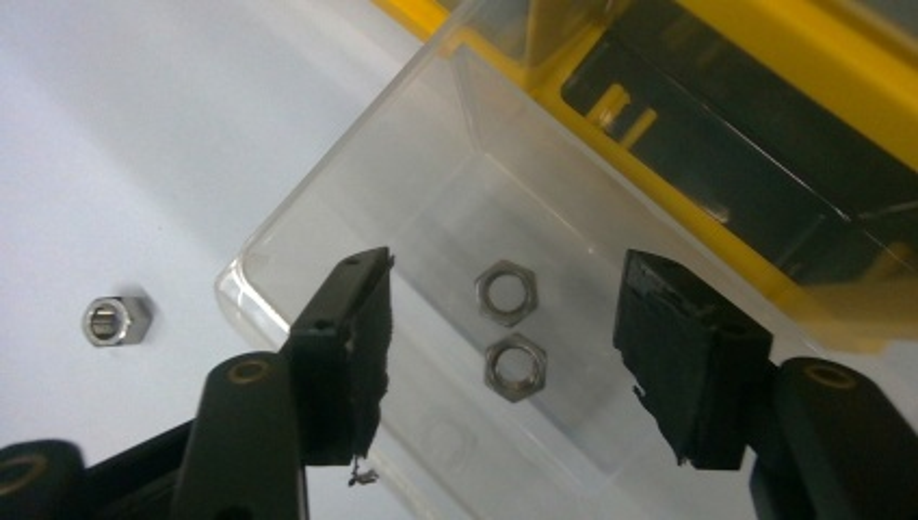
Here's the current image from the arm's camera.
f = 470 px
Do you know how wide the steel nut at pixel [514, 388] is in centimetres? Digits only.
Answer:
2.0
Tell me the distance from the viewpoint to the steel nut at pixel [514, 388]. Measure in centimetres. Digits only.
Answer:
15.8
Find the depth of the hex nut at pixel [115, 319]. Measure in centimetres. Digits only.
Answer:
19.8
